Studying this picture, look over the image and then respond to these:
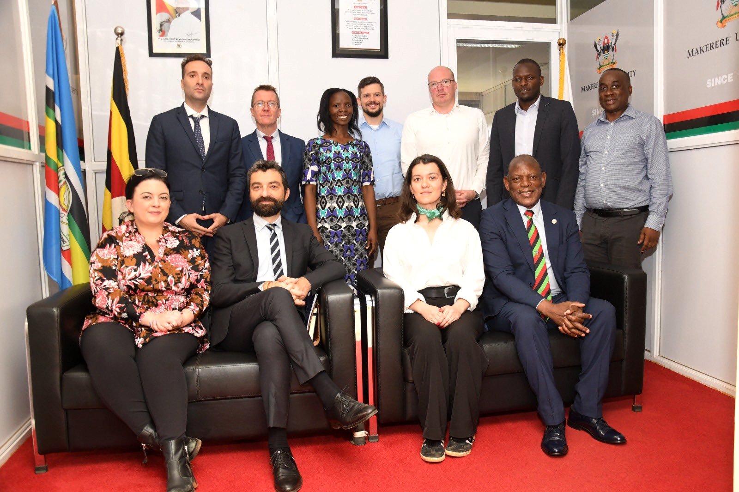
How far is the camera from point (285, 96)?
4.27m

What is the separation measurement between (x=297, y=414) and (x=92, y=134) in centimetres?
281

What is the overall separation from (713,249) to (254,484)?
9.13 ft

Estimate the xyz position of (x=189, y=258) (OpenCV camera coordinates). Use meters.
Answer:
(-0.85, 0.06, 2.56)

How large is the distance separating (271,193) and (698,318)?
260cm

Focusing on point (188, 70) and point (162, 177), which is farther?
point (188, 70)

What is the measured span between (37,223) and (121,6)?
6.36ft

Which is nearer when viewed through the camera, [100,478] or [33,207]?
[100,478]

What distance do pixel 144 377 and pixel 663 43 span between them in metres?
3.57

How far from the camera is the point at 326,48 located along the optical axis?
14.1 ft

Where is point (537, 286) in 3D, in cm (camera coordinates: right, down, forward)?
(87, 21, 281)

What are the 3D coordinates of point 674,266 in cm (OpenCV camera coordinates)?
(193, 13, 346)

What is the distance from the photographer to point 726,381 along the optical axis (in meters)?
3.04

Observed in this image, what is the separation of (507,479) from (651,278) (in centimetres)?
216

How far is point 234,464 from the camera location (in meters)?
2.34

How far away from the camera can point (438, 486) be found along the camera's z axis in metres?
2.12

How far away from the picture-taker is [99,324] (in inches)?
90.3

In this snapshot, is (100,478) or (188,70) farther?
(188,70)

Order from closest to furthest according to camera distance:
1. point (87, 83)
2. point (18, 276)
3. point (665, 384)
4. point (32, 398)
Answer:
point (32, 398)
point (18, 276)
point (665, 384)
point (87, 83)

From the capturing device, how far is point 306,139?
436 cm

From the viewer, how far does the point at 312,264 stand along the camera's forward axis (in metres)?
2.87

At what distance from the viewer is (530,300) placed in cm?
266

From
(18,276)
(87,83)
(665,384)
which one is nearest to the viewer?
(18,276)
